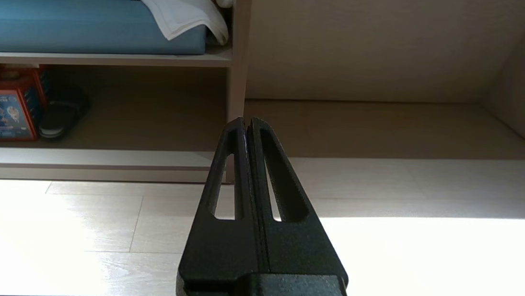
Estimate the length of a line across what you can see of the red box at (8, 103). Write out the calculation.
True span ≈ 19.9 cm
Edges: (2, 80), (19, 140)
Span in pixels = √((19 − 2)² + (140 − 80)²) = 62 px
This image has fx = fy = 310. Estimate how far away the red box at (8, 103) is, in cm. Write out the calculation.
Distance = focal length × true span / span in pixels = 310 × 19.9 / 62 = 99.5 cm
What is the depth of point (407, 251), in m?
0.840
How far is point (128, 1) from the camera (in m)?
0.796
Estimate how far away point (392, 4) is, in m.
1.152
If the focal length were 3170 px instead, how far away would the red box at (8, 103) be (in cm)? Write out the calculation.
Distance = focal length × true span / span in pixels = 3170 × 19.9 / 62 = 1017.5 cm
